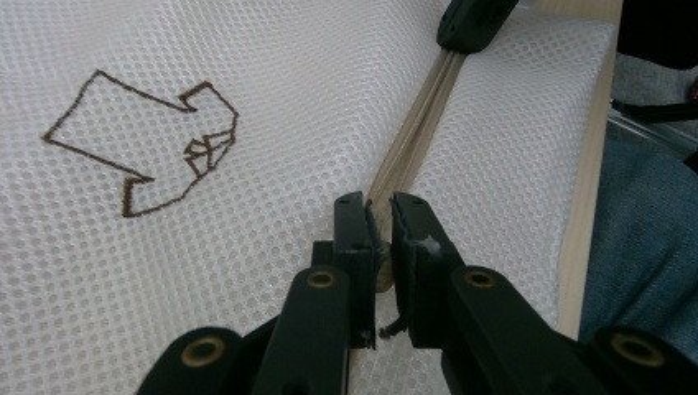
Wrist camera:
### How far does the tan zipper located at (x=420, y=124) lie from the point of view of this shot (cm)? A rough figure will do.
The estimated depth of the tan zipper located at (x=420, y=124) from the camera is 15cm.

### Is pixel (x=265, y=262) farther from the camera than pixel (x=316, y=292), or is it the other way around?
Between pixel (x=265, y=262) and pixel (x=316, y=292), the one lying at greater depth is pixel (x=265, y=262).

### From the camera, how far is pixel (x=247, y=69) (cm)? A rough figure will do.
Measured from the camera, pixel (x=247, y=69) is 16cm away.

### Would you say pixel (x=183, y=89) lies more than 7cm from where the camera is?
Yep

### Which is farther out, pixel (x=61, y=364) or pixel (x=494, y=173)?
Between pixel (x=61, y=364) and pixel (x=494, y=173), the object deeper in the scene is pixel (x=494, y=173).

